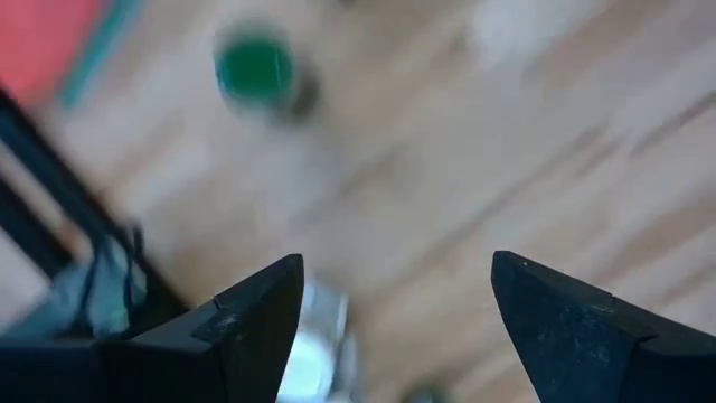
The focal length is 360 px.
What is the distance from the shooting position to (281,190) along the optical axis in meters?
0.315

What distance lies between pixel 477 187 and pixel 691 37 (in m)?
0.205

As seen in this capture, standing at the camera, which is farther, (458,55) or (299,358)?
(458,55)

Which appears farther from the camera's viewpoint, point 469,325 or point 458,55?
point 469,325

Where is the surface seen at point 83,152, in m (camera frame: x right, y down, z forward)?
(-0.243, -0.045, 0.314)

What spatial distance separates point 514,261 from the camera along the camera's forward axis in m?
0.094

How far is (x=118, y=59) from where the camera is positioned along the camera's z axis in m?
0.300

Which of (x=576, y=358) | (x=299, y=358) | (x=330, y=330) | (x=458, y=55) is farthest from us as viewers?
(x=458, y=55)

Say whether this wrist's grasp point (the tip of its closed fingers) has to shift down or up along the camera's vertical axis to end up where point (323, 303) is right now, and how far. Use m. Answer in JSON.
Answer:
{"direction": "down", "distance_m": 0.059}

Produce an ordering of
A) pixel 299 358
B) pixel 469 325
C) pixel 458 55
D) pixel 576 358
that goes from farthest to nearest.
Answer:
1. pixel 469 325
2. pixel 458 55
3. pixel 299 358
4. pixel 576 358

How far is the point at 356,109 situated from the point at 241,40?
0.124 metres

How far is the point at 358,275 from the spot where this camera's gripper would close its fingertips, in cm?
22.2

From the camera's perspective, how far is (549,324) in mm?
77

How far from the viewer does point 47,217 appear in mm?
320

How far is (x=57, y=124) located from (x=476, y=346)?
42.2cm

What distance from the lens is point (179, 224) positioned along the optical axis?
1.058 feet

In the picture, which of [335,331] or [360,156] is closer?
[335,331]

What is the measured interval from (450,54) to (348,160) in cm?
12.0

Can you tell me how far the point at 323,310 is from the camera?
274 mm

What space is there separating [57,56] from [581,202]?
17.60 inches

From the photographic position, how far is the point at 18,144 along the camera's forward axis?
298mm

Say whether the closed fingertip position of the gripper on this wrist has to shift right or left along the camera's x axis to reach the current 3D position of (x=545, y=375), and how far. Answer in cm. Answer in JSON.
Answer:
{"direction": "right", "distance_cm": 3.1}

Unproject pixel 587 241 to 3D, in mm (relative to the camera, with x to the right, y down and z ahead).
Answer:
(200, 32, 317)

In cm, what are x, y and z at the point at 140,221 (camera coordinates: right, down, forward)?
(-19.7, 1.5, 32.3)

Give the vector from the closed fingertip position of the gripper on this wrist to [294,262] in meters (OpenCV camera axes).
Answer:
(-0.028, -0.004, -0.012)

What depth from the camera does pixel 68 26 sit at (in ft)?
0.919

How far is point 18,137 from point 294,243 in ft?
0.802
